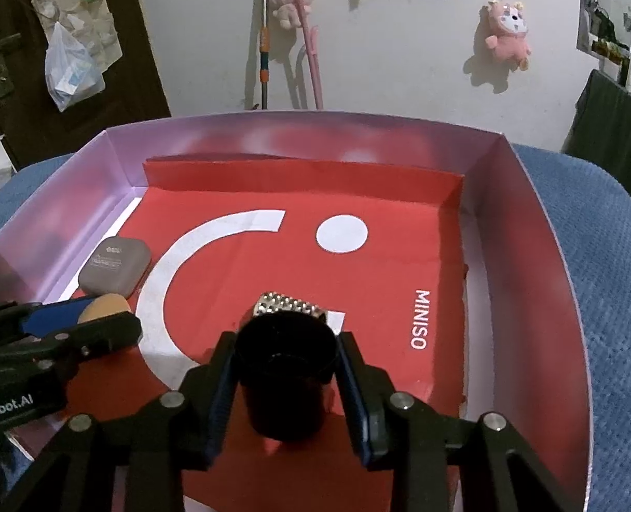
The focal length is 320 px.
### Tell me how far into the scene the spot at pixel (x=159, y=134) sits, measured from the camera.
That's 0.222 m.

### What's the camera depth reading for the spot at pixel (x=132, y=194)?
The camera is 0.265 m from the spot at pixel (x=132, y=194).

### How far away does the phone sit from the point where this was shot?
This image doesn't seem to have a phone in it.

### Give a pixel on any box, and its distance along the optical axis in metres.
(x=540, y=264), 0.110 m

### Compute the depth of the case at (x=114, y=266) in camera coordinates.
Looks like 0.178 m.

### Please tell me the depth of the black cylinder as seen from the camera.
Its depth is about 0.095 m.

